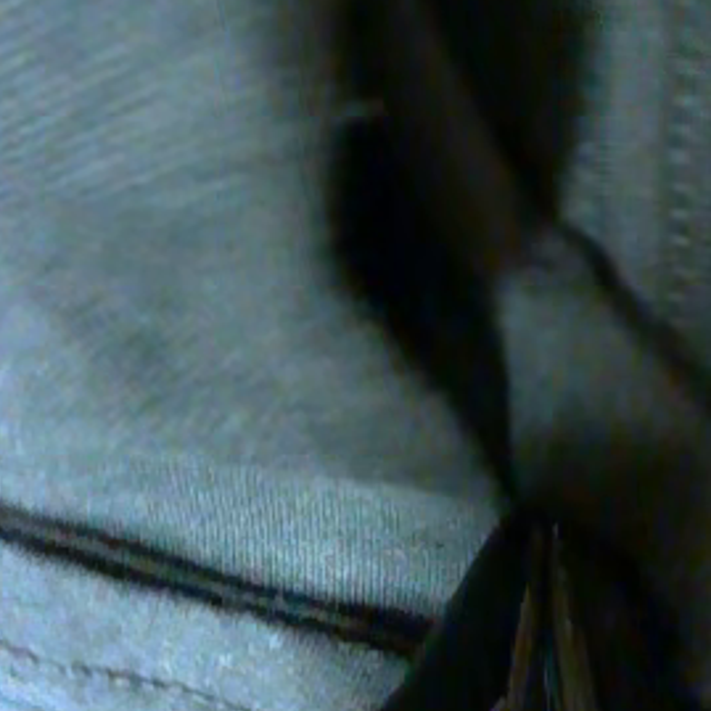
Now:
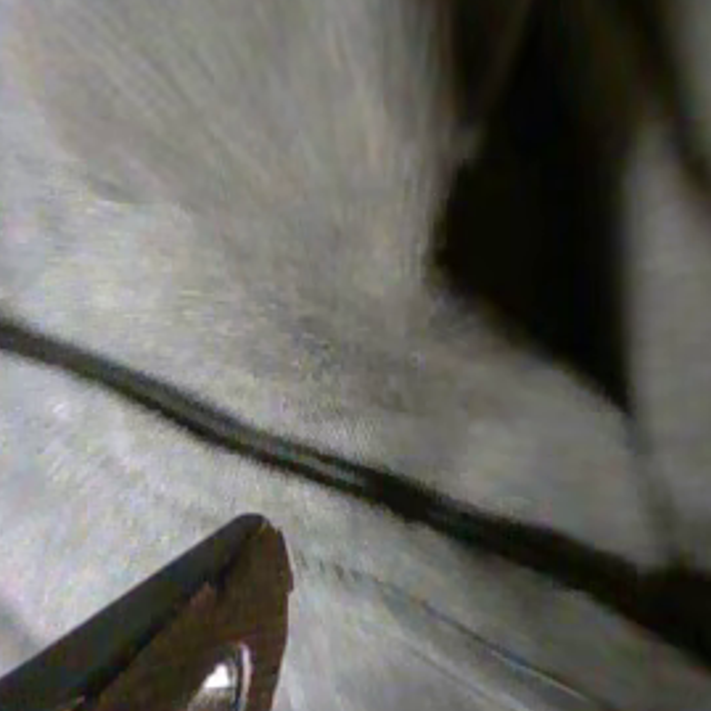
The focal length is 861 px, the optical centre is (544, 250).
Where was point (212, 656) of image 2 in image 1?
on the gripper
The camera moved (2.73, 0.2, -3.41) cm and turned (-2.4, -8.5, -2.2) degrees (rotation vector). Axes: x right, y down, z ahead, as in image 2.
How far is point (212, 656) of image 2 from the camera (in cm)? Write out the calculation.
In image 1: it moves with the camera, so can't triangulate
Depth ≈ 7.5 cm
